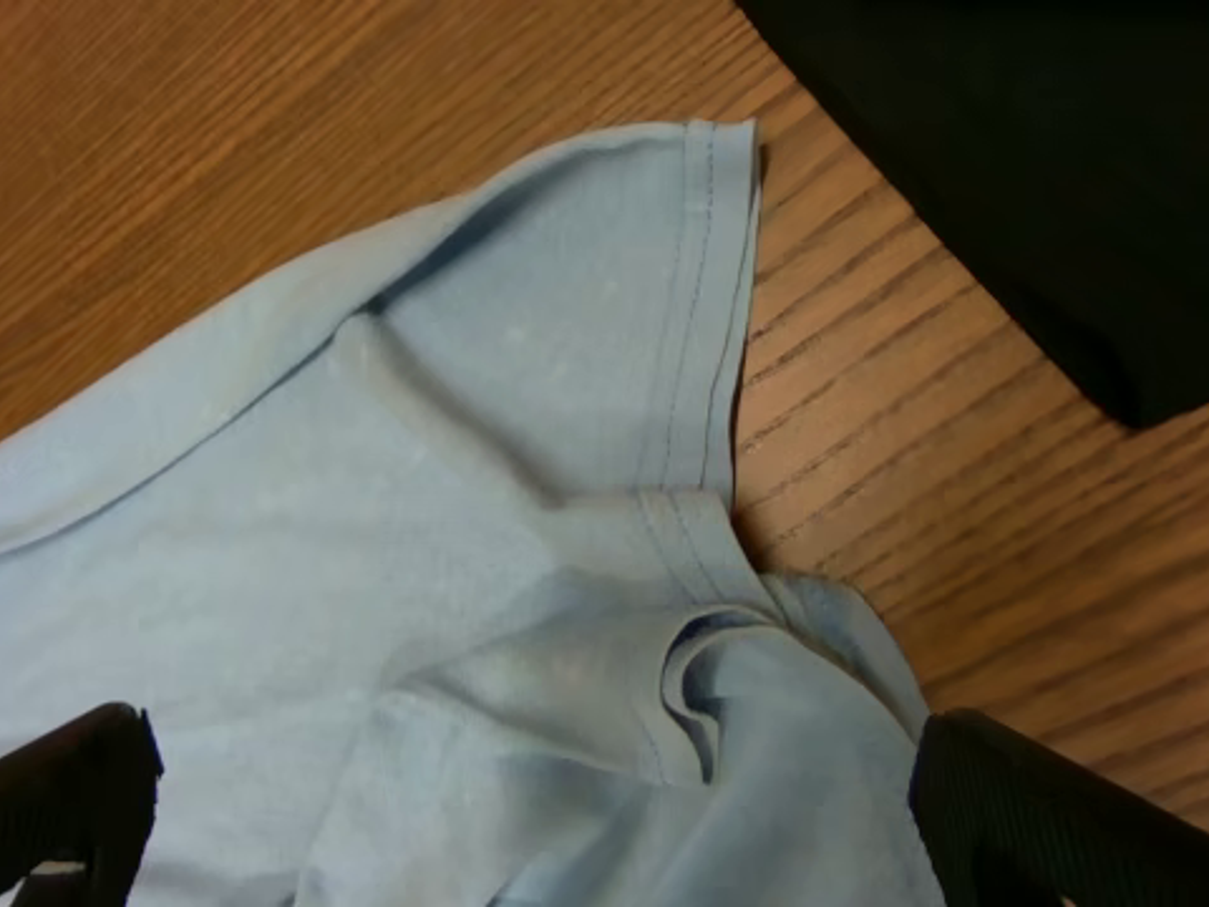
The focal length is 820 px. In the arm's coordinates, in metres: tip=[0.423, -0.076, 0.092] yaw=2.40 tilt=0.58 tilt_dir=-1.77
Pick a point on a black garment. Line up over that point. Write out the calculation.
Black garment: at (1104, 139)
Spot straight below the gripper: (661, 636)
Error right in the image ≈ 0.088 m
Error up in the image ≈ 0.101 m
Image right, in the arm's axes = (cos(yaw), sin(yaw)) = (cos(2.40), sin(2.40)) = (-0.737, 0.675)
Image up, in the arm's axes = (-sin(yaw), cos(yaw)) = (-0.675, -0.737)
Move = error right * image right + error up * image up = 0.088 * (-0.737, 0.675) + 0.101 * (-0.675, -0.737) = (-0.133, -0.015) m
New position = tip + move = (0.423, -0.076) + (-0.133, -0.015) = (0.290, -0.091) m
Length of the move = sqrt((-0.133)^2 + (-0.015)^2) = 0.134 m
Lined up to begin with (within 0.02 m)? 0.134 >= 0.02, so no
